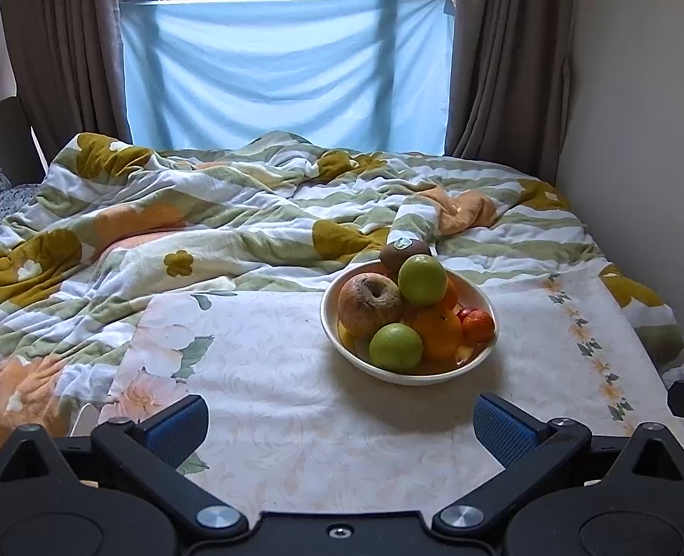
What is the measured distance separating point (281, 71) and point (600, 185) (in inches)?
47.09

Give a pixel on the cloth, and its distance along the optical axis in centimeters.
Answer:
(284, 388), 39.4 centimeters

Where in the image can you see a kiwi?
(404,251)

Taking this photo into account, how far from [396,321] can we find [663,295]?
0.888 meters

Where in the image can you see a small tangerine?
(478, 326)

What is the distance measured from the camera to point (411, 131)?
1.594 metres

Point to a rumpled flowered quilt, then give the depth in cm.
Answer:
(146, 228), 91.6 cm

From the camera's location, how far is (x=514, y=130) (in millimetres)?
1409

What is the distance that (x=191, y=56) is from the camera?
53.35 inches

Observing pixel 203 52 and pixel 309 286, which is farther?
pixel 203 52

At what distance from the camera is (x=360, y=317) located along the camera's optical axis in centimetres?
40.7

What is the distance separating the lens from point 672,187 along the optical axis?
0.780m

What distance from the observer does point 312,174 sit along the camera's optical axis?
120.6 centimetres

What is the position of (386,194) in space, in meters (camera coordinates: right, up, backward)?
(0.122, 0.232, -1.127)

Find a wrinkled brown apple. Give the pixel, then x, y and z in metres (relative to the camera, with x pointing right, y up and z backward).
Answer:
(370, 305), at (0.028, -0.027, -0.406)

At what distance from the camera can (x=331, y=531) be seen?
0.056 metres

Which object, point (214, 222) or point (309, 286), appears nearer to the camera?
point (309, 286)

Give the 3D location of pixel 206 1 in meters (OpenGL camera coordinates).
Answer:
(-0.499, 1.040, -1.228)

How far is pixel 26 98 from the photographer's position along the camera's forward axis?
1147mm

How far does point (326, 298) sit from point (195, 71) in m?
1.367

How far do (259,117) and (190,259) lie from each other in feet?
3.001
